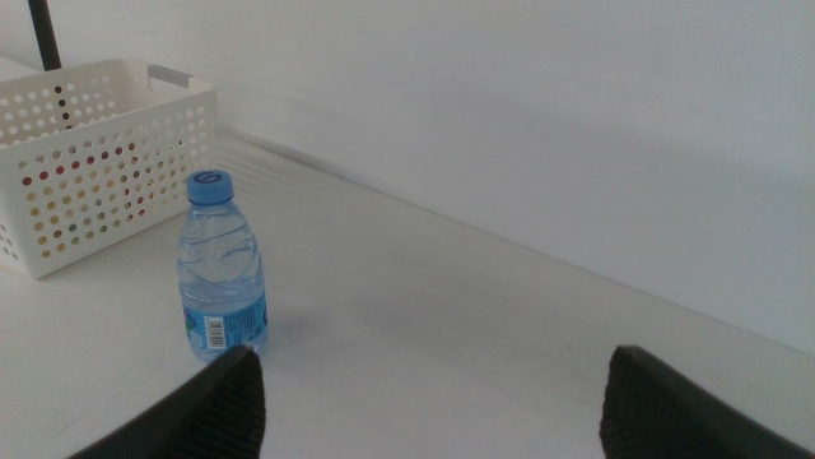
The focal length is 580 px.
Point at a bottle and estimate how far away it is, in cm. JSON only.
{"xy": [224, 276], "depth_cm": 44.0}
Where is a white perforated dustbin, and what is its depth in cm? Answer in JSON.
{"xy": [88, 152], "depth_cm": 55.9}
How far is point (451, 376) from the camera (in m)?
0.50
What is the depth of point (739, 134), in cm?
51.0
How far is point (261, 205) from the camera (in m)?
0.73
